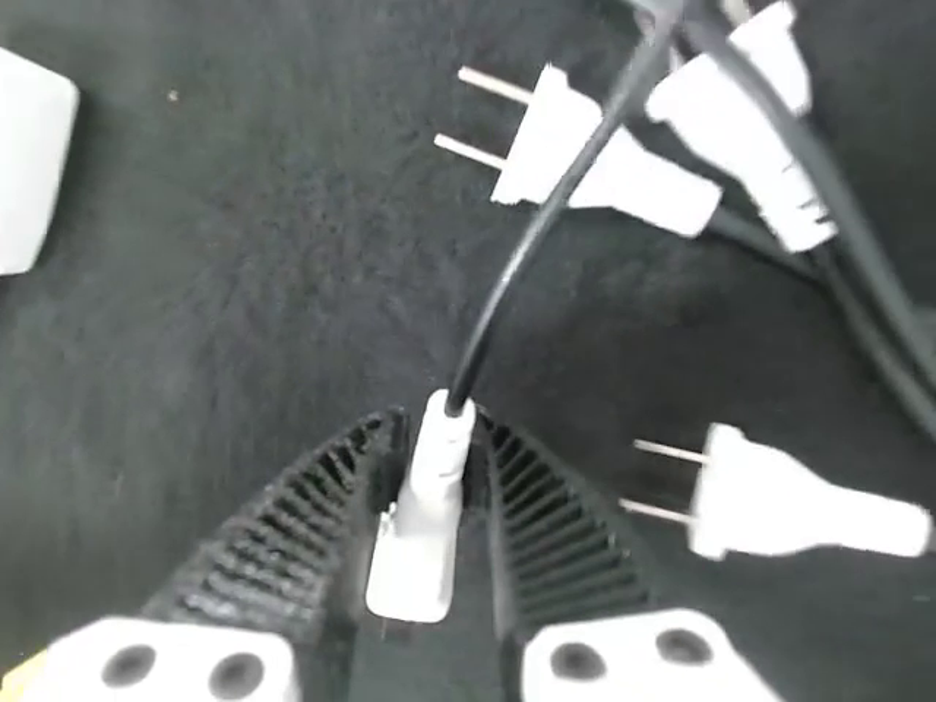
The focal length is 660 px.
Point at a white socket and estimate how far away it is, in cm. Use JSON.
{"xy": [29, 154], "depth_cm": 14.4}
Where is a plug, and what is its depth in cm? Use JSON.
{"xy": [413, 541], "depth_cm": 12.0}
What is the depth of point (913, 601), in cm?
12.3
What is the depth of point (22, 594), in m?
0.183
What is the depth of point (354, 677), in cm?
15.8
